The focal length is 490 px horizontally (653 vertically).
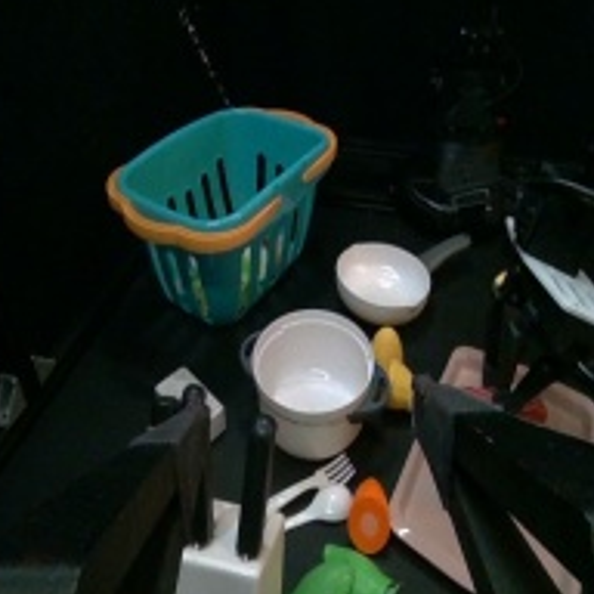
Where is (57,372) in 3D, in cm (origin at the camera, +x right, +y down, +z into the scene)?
(-27.1, 6.4, 54.6)

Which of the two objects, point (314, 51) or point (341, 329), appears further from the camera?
point (314, 51)

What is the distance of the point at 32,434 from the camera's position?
501mm

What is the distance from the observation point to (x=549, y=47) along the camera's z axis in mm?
788

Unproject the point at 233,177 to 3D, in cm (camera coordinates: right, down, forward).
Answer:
(-9.6, -13.5, 74.7)

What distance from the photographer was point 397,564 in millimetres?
397

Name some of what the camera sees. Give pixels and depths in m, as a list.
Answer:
- white bowl (385, 276): 0.656 m
- white cup (317, 369): 0.530 m

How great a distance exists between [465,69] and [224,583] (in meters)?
0.669

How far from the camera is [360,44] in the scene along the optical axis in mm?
851

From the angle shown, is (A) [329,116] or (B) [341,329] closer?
(B) [341,329]

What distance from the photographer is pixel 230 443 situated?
487 mm

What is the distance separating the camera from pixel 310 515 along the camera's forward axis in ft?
1.389

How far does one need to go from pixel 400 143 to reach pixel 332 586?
0.666m

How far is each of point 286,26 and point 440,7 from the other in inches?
10.31

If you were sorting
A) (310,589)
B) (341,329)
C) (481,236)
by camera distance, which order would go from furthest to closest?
(481,236) → (341,329) → (310,589)

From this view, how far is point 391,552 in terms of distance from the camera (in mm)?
405

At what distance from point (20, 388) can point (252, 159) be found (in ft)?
1.297

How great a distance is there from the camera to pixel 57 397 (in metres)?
0.534
